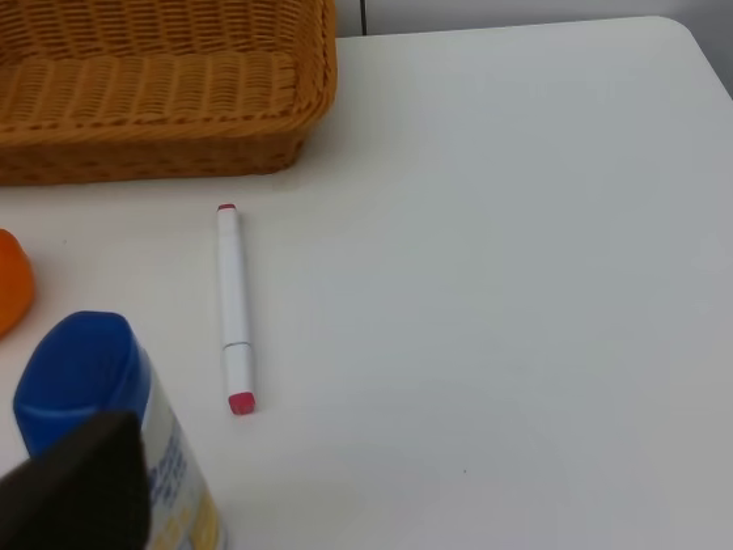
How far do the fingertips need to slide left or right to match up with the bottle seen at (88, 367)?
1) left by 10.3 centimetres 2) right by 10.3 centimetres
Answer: 1) left by 10.3 centimetres
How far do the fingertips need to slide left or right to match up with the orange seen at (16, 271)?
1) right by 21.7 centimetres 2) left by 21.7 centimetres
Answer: 2) left by 21.7 centimetres
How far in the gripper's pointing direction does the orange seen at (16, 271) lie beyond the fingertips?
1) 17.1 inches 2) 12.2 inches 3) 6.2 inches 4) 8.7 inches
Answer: 2) 12.2 inches
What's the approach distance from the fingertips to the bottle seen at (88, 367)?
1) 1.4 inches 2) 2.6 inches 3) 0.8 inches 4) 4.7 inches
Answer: 4) 4.7 inches
